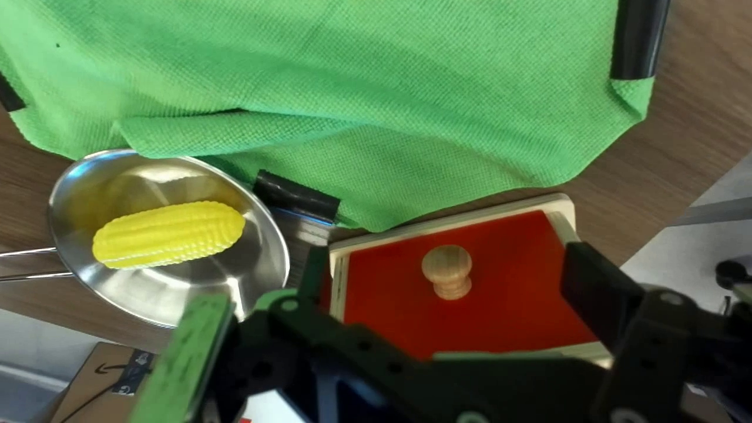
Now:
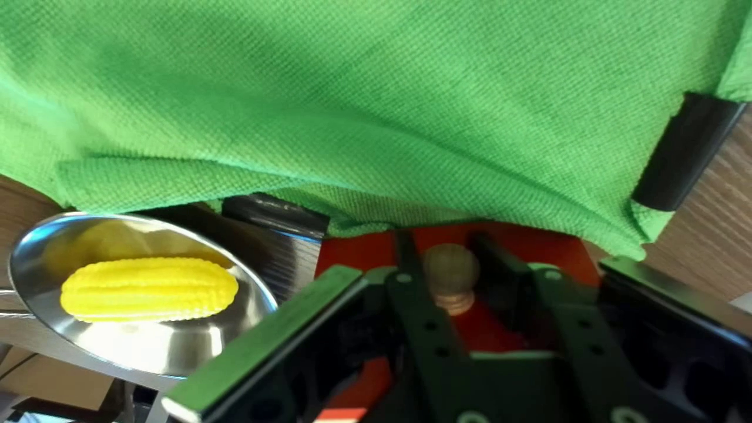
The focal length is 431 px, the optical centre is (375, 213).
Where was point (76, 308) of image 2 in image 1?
[105, 254]
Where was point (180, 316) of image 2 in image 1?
[195, 252]
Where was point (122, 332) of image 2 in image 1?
[149, 291]
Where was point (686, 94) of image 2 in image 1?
out of view
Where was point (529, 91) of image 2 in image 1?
out of view
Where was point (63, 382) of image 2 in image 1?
out of view
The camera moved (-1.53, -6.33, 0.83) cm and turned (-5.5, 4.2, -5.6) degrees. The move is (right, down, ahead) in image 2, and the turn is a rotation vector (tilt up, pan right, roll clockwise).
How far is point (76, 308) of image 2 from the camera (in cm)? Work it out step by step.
In image 1: (105, 254)
Lens distortion: small
Without the rotation = (105, 254) rotated by (5.5, -4.2, 5.6) degrees = (58, 184)
Shift in y = 184 - 308 = -124 px
Pixels from centre = 184 - 213 = -29 px
Depth = (focal length * move down - pixels from centre * move ahead) / shift = (431 * (-6.33) - (-29) * 0.83) / (-124) = (-2728.23 - (-24.07)) / (-124) = -2704.16 / (-124) = 21.8 cm
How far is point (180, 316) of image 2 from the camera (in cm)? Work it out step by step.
In image 1: (195, 252)
Lens distortion: small
Without the rotation = (195, 252) rotated by (5.5, -4.2, 5.6) degrees = (156, 191)
Shift in y = 191 - 316 = -125 px
Pixels from centre = 191 - 213 = -22 px
Depth = (focal length * move down - pixels from centre * move ahead) / shift = (431 * (-6.33) - (-22) * 0.83) / (-125) = (-2728.23 - (-18.26)) / (-125) = -2709.97 / (-125) = 21.7 cm
